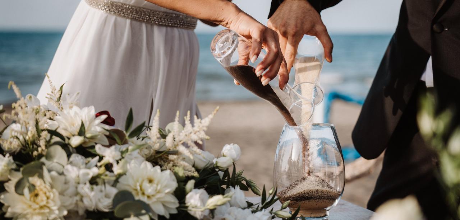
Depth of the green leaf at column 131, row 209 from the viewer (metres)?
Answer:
0.94m.
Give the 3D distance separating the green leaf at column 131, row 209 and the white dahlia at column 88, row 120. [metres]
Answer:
0.17m.
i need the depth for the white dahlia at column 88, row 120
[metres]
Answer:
1.03m.
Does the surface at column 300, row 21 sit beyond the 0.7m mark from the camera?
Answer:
Yes.
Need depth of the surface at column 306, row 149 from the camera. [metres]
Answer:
1.36m.
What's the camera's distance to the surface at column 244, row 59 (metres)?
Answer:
1.38m.
